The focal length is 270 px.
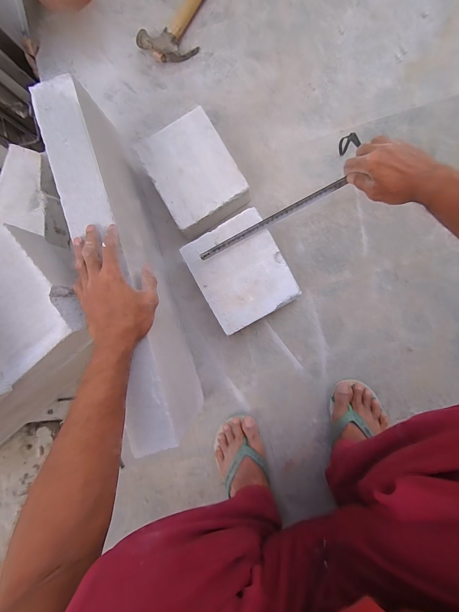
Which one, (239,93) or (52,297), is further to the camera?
(239,93)

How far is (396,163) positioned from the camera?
398mm

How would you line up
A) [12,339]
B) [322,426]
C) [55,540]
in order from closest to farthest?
[55,540] → [12,339] → [322,426]

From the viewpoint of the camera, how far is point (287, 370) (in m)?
0.564

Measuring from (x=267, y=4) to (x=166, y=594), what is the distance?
929 millimetres

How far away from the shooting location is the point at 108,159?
467 millimetres

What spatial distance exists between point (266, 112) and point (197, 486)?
2.674 ft

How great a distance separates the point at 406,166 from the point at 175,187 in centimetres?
39.0

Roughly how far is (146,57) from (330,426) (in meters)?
0.899

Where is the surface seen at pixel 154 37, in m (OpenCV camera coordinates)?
(-0.160, -0.572, 0.591)

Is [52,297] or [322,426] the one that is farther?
[322,426]

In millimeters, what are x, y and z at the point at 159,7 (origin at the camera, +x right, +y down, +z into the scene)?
(-153, -659, 615)

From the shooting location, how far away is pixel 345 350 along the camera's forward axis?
0.547 metres

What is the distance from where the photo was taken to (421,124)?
540 mm

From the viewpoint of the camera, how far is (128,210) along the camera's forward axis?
485mm

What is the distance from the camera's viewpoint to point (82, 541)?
0.263 m

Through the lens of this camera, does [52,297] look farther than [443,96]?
No

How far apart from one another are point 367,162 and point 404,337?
0.340 meters

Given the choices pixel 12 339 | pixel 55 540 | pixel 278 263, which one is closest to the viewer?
pixel 55 540

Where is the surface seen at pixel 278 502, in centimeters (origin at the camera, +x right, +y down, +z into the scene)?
(10.3, 41.2, 54.4)

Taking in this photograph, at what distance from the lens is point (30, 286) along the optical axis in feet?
1.286

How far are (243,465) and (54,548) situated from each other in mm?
342

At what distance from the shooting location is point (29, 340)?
38.5cm
